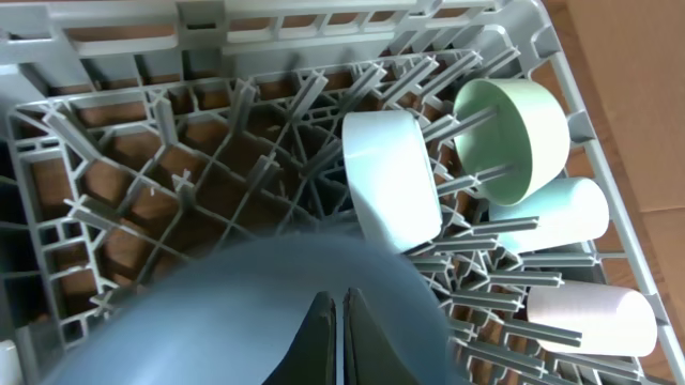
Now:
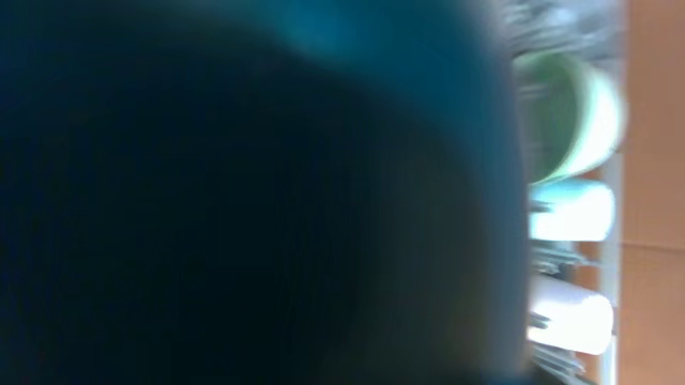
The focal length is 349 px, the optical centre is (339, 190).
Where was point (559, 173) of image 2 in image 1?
[530, 189]
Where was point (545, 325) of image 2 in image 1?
[578, 340]
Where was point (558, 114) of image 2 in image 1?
[508, 134]
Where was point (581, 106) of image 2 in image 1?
[522, 124]
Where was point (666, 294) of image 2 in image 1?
out of view
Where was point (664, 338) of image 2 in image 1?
out of view
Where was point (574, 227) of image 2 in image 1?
[573, 230]
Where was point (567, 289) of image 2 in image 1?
[596, 292]
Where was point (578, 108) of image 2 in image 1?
[520, 126]
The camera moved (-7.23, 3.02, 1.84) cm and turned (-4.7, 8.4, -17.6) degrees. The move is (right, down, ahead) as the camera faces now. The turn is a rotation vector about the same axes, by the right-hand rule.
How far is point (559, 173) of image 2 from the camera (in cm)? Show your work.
In image 1: (530, 189)
Lens distortion: small
Without the rotation = (530, 189) rotated by (4.7, -8.4, 17.6) degrees = (465, 208)
Disparity in x = 465 - 559 = -94 px
Pixels from centre = 465 - 339 = 126 px
Depth = (focal length × move right - pixels from centre × move ahead) / disparity = (349 × (-7.23) - 126 × 1.84) / (-94) = (-2523.27 - 231.84) / (-94) = -2755.11 / (-94) = 29.3 cm
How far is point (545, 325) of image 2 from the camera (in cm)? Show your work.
In image 1: (578, 340)
Lens distortion: small
Without the rotation = (578, 340) rotated by (4.7, -8.4, 17.6) degrees = (458, 348)
Disparity in x = 458 - 545 = -87 px
Pixels from centre = 458 - 339 = 119 px
Depth = (focal length × move right - pixels from centre × move ahead) / disparity = (349 × (-7.23) - 119 × 1.84) / (-87) = (-2523.27 - 218.96) / (-87) = -2742.23 / (-87) = 31.5 cm
